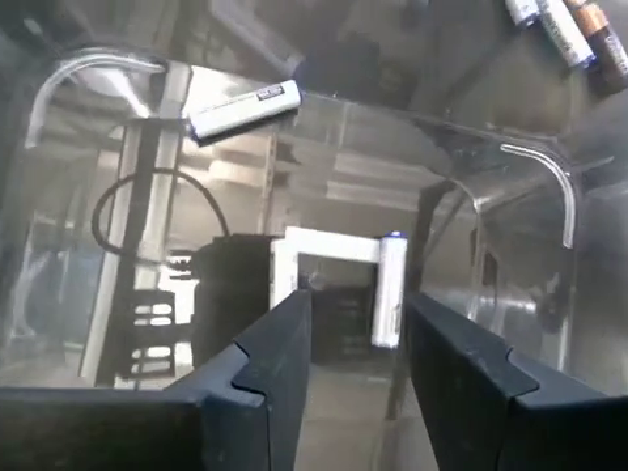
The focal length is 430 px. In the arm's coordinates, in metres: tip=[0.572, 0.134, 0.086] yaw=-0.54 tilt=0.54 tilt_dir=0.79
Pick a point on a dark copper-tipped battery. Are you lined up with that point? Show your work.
Dark copper-tipped battery: pixel (618, 71)
Going straight down, the gripper lands at: (321, 313)
Gap right in the image: about 0.159 m
Gap up in the image: about 0.127 m
Image right, in the arm's axes = (cos(yaw), sin(yaw)) = (cos(-0.54), sin(-0.54)) = (0.858, -0.514)
Image up, in the arm's axes = (-sin(yaw), cos(yaw)) = (0.514, 0.858)
Move = gap right * image right + gap up * image up = 0.159 * (0.858, -0.514) + 0.127 * (0.514, 0.858) = (0.202, 0.027) m
Goal = tip + move = (0.572, 0.134) + (0.202, 0.027) = (0.774, 0.161) m
Length of the move = sqrt(0.202^2 + 0.027^2) = 0.204 m
Lined up (within 0.02 m)? 0.204 >= 0.02, so no
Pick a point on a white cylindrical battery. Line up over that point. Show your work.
White cylindrical battery: pixel (393, 242)
Going straight down, the gripper lands at: (321, 313)
Gap right in the image: about 0.032 m
Gap up in the image: about 0.031 m
Image right, in the arm's axes = (cos(yaw), sin(yaw)) = (cos(-0.54), sin(-0.54)) = (0.858, -0.514)
Image up, in the arm's axes = (-sin(yaw), cos(yaw)) = (0.514, 0.858)
Move = gap right * image right + gap up * image up = 0.032 * (0.858, -0.514) + 0.031 * (0.514, 0.858) = (0.043, 0.010) m
Goal = tip + move = (0.572, 0.134) + (0.043, 0.010) = (0.615, 0.144) m
Length of the move = sqrt(0.043^2 + 0.010^2) = 0.044 m
Lined up to begin with (within 0.02 m)? 0.044 >= 0.02, so no
